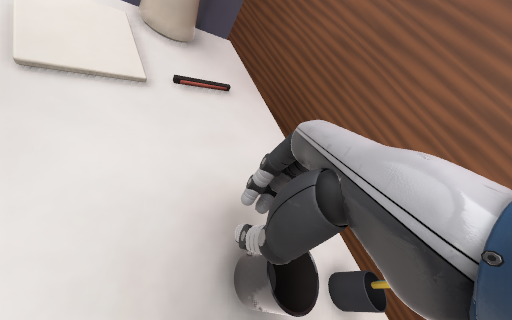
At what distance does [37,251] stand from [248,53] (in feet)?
3.248

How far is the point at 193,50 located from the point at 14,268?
59.0 cm

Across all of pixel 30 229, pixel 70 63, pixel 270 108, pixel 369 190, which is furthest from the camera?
pixel 270 108

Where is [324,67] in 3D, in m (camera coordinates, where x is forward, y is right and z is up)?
(0.646, 0.243, 0.329)

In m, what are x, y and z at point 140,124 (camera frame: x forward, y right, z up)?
(0.344, -0.218, 0.067)

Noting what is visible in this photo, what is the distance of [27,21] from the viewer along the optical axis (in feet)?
1.029

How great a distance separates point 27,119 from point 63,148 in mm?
61

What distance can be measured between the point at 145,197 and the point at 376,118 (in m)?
0.625

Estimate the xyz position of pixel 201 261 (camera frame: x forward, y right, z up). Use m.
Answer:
(0.281, -0.084, -0.157)

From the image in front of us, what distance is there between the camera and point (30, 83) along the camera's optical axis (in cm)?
28.1

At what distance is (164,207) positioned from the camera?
11.50 inches

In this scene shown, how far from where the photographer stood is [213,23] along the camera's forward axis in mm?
1508

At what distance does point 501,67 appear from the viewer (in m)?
0.375

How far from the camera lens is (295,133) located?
16.2 cm

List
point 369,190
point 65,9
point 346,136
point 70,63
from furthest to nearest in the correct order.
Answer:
1. point 65,9
2. point 70,63
3. point 346,136
4. point 369,190

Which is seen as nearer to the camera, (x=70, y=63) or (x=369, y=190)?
(x=369, y=190)

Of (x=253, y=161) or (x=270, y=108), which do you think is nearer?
(x=253, y=161)

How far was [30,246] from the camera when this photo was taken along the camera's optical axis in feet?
0.657

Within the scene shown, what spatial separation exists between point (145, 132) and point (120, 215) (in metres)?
0.155

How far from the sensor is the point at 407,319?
55.0cm

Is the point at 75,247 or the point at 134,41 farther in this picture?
the point at 134,41

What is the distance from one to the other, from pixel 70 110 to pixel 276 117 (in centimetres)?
68.3

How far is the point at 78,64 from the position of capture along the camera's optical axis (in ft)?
1.060
